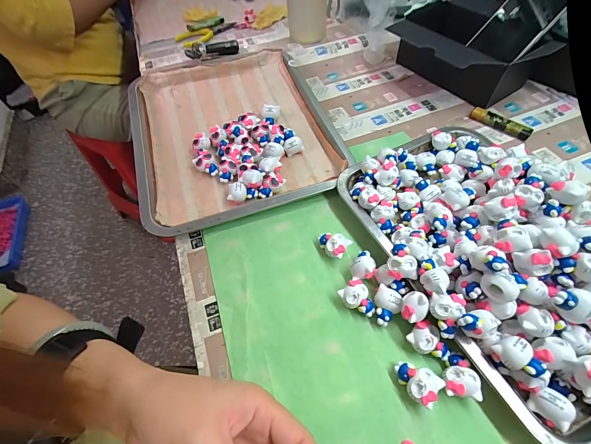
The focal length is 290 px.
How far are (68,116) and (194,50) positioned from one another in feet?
1.778

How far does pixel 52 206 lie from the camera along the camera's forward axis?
1439 mm

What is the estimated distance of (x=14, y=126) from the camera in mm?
1917

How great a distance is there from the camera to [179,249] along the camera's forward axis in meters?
0.328

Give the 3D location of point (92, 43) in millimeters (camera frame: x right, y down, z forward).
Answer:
(-540, -474, 782)

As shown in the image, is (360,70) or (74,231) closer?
(360,70)

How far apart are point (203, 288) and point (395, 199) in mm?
228

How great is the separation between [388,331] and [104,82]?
944 millimetres

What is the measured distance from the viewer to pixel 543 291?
229mm

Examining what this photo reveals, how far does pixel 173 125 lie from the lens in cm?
44.3

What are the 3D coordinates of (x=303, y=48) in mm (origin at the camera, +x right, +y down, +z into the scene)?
(15, -314, 534)

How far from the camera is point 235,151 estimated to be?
385mm

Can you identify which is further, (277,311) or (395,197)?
(395,197)

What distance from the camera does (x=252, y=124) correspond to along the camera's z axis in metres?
0.421

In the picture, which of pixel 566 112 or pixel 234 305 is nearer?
pixel 234 305

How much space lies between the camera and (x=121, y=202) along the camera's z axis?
124.1 cm

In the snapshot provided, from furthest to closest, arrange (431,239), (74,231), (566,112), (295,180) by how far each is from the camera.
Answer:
1. (74,231)
2. (566,112)
3. (295,180)
4. (431,239)

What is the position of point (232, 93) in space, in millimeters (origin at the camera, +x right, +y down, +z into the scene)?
(-106, -217, 496)

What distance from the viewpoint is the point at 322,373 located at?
24.9cm

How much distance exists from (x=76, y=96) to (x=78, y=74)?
0.056 meters

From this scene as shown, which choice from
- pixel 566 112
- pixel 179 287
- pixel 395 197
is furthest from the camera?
pixel 179 287

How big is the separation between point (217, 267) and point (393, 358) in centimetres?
19.1

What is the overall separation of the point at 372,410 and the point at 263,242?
18.5 centimetres
